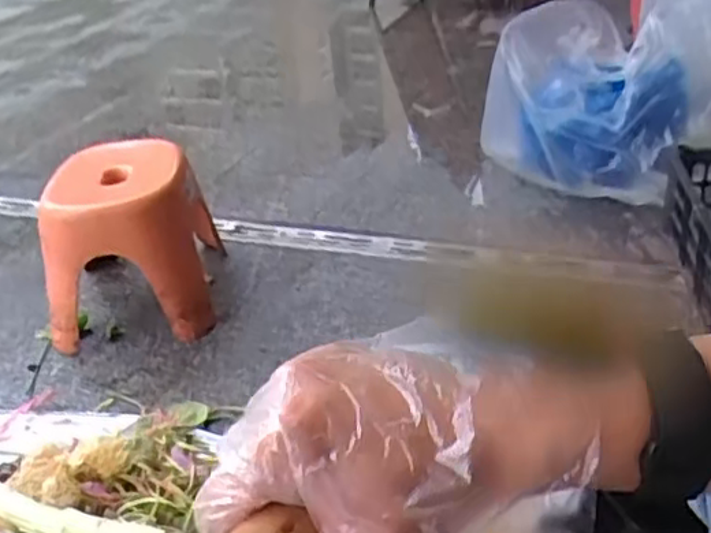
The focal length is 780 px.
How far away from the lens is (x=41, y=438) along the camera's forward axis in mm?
1065

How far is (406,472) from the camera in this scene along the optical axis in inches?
9.66

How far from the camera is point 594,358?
119.0cm

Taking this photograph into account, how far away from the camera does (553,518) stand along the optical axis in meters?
0.261

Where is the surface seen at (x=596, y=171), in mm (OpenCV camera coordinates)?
(468, -184, 1490)

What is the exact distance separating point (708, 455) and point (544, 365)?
36.63 inches

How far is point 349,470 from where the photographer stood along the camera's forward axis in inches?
9.55

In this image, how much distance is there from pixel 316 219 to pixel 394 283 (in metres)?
0.327

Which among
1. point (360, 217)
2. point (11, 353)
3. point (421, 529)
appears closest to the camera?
point (421, 529)

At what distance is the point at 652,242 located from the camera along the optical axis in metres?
1.366

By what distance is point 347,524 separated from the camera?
24.1 centimetres

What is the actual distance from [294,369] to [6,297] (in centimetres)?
126.6

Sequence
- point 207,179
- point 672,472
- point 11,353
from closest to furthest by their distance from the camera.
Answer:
point 672,472
point 11,353
point 207,179

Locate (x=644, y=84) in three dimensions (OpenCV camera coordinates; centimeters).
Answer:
(53.9, -34.0, 142.7)

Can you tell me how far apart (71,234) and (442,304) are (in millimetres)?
584

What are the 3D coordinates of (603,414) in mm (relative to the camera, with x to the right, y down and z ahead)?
(383, 229, 1186)

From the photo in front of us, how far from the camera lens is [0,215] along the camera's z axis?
1.736m

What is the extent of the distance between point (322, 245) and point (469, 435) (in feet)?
4.021

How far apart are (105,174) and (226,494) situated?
1.131 m

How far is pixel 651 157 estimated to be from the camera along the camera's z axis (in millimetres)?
1385

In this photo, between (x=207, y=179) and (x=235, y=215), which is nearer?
(x=235, y=215)

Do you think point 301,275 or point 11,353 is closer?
point 11,353
